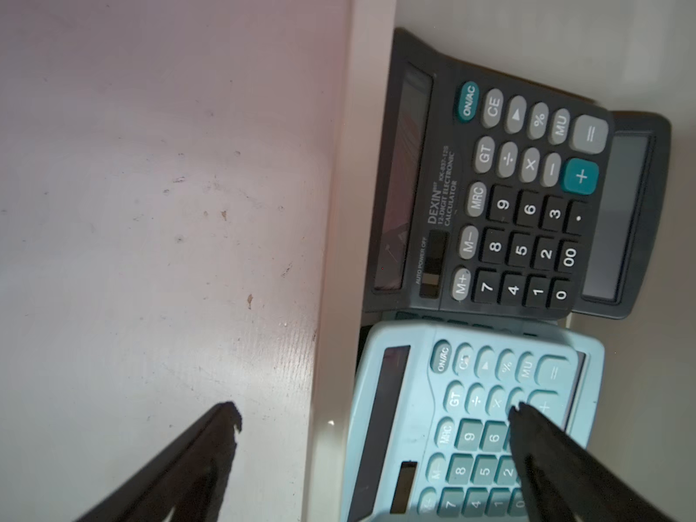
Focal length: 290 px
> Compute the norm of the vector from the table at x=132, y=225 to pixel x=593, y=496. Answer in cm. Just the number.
26.1
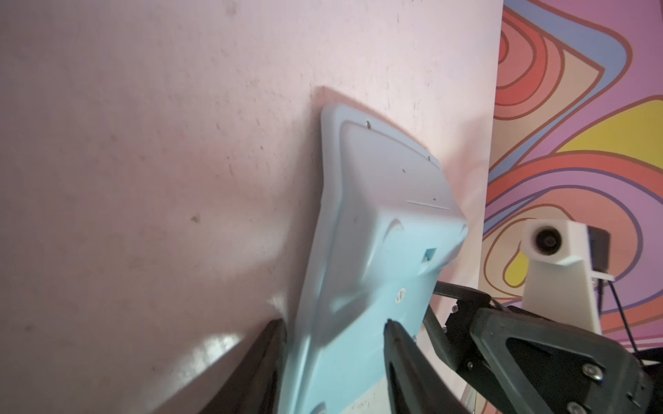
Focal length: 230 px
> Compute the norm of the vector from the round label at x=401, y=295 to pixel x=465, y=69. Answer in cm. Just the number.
20.2
